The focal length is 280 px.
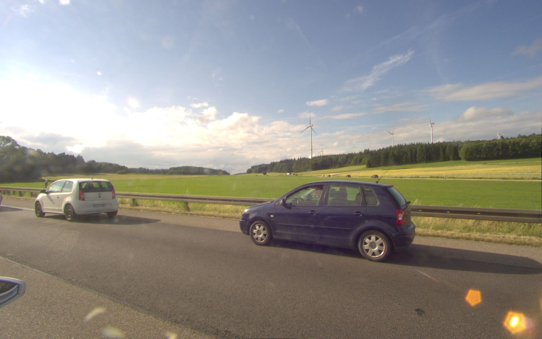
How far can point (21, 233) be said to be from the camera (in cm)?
751

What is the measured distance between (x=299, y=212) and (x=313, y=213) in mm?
317

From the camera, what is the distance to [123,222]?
9509 mm

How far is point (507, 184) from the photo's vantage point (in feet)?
195

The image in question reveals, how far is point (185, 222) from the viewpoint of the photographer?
9398 millimetres

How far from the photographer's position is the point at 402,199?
584 centimetres

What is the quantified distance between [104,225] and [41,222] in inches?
98.9

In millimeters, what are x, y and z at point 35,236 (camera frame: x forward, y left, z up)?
(7031, 5992, -1510)

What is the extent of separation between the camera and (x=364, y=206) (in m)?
5.72

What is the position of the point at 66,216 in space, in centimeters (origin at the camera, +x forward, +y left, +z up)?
(1077, 795, -157)

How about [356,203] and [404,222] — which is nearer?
[404,222]

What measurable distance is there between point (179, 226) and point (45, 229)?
3.74 m

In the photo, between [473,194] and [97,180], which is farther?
[473,194]

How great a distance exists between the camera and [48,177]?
19781 mm

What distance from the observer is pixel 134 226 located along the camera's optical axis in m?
8.50

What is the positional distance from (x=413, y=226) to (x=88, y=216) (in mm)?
11202

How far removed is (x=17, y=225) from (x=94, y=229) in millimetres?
2987

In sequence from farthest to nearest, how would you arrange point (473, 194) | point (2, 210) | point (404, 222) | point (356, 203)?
point (473, 194) → point (2, 210) → point (356, 203) → point (404, 222)

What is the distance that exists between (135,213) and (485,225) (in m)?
14.2

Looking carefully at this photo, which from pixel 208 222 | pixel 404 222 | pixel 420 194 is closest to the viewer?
pixel 404 222

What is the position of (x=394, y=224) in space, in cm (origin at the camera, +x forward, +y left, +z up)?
(482, -214, -83)

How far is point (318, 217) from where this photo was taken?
217 inches

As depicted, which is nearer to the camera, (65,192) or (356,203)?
(356,203)
